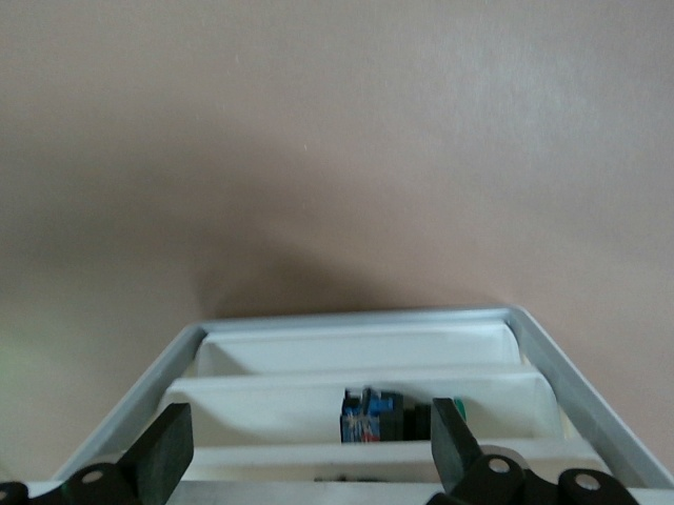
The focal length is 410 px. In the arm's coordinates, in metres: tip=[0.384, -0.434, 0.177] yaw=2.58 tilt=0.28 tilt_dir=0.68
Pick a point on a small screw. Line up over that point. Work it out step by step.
Small screw: at (586, 481)
Spot straight below the gripper: (347, 257)
Gap right in the picture: about 0.075 m
Gap up in the picture: about 0.032 m (measured in the arm's xy plane; from this camera angle, the point appears below the landing spot)
Picture right, in the arm's axes = (cos(yaw), sin(yaw)) = (cos(2.58), sin(2.58)) = (-0.846, 0.533)
Picture up, in the arm's axes = (-sin(yaw), cos(yaw)) = (-0.533, -0.846)
Move = gap right * picture right + gap up * picture up = 0.075 * (-0.846, 0.533) + 0.032 * (-0.533, -0.846) = (-0.081, 0.013) m
Goal = tip + move = (0.384, -0.434) + (-0.081, 0.013) = (0.303, -0.421) m
Distance to move = sqrt((-0.081)^2 + 0.013^2) = 0.082 m
Already lined up (within 0.02 m)? 0.082 >= 0.02, so no
